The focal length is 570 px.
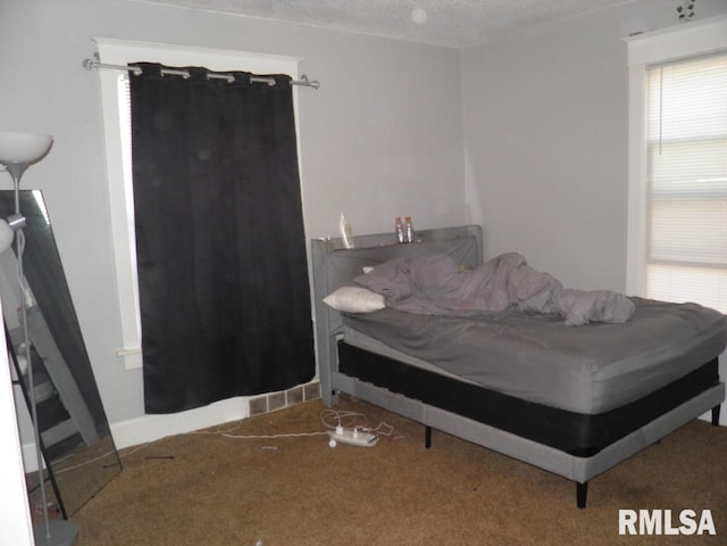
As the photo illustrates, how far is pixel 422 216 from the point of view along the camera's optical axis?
4.43 m

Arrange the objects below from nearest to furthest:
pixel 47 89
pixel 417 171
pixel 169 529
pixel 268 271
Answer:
pixel 169 529 → pixel 47 89 → pixel 268 271 → pixel 417 171

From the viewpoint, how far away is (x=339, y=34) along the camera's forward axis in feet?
12.7

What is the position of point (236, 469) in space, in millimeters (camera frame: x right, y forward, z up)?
(-652, 2951, -1009)

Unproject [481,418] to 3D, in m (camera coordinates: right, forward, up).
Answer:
(0.57, 2.77, -0.70)

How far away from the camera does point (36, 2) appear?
9.27 feet

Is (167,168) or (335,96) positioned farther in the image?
(335,96)

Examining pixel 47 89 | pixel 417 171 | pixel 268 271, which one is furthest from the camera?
pixel 417 171

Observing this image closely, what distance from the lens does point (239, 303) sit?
3430 millimetres

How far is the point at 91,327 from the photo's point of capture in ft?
10.2

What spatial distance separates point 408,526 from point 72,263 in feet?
7.04

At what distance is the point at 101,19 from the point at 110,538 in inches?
99.5

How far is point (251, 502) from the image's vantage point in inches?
103

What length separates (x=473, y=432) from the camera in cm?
279

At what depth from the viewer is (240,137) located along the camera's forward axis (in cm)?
337

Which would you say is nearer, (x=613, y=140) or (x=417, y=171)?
(x=613, y=140)

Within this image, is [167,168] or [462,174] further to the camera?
[462,174]

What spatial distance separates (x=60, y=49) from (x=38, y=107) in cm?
32

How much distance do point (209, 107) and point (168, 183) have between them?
0.50 metres

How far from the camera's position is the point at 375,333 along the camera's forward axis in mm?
3379

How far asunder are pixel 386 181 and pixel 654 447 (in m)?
2.41

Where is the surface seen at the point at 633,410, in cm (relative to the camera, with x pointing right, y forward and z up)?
(119, 253, -60)

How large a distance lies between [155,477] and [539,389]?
6.37 ft
